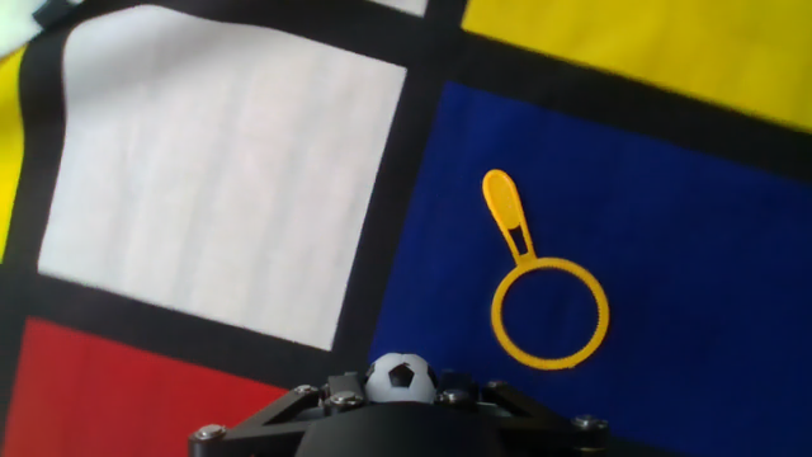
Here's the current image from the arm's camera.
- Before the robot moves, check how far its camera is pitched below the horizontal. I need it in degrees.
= 83
